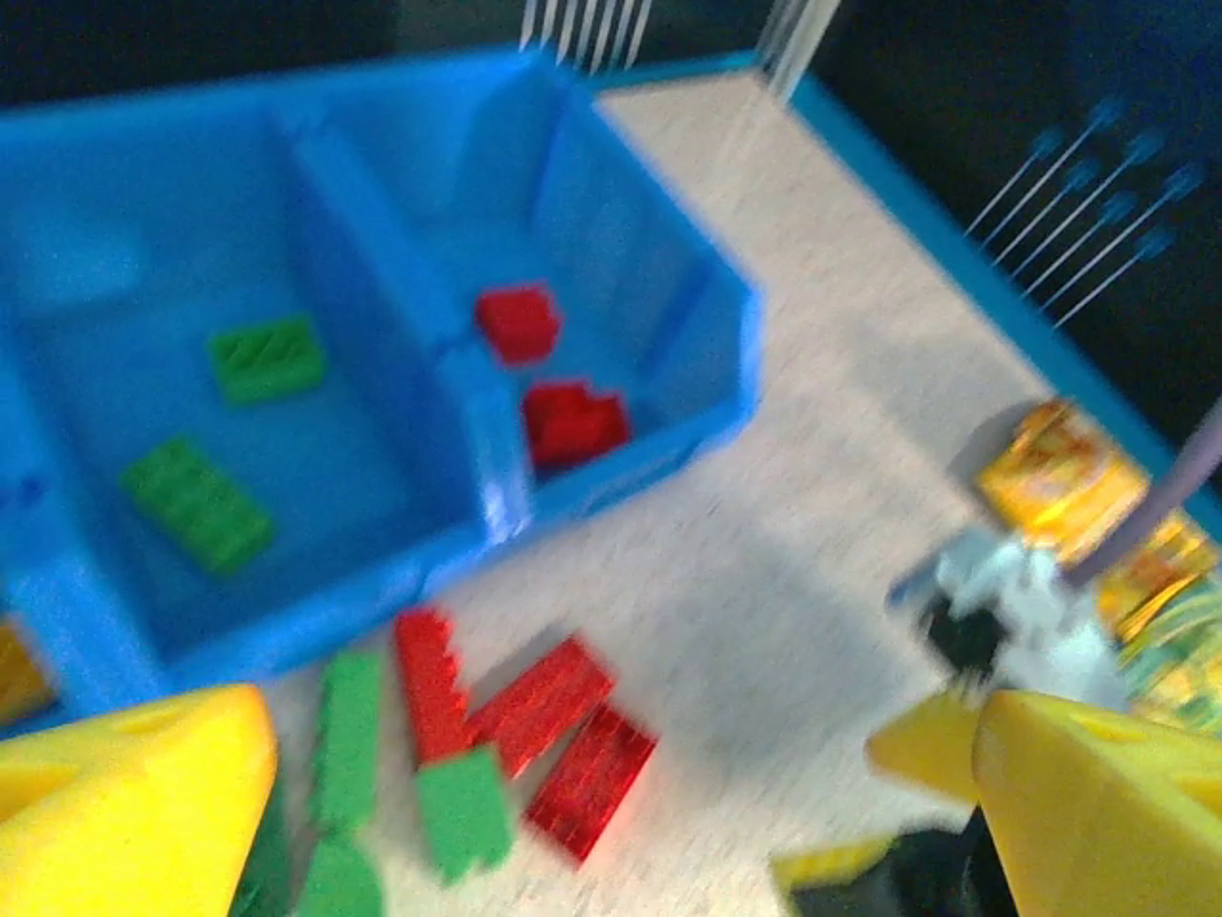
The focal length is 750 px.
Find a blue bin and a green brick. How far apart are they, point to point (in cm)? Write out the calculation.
Blue bin: pixel (358, 199), depth ≈ 32.4 cm
Green brick: pixel (176, 486), depth ≈ 33.0 cm
Offset in the image plane ≈ 15.1 cm
Depth offset = 33.0 − 32.4 = 0.6 cm
Total distance = √(offset in the image plane² + depth offset²) = √(15.1² + 0.6²) = 15.1 cm
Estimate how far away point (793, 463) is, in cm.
45.9
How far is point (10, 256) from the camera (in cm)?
33.0
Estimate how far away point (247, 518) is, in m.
0.329
